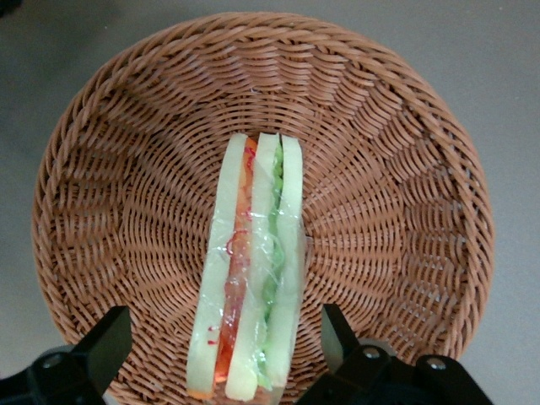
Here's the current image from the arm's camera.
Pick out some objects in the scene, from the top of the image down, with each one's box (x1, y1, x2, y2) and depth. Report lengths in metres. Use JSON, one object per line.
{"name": "brown wicker basket", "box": [33, 13, 494, 404], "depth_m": 0.238}
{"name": "wrapped sandwich", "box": [186, 133, 305, 404], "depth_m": 0.146}

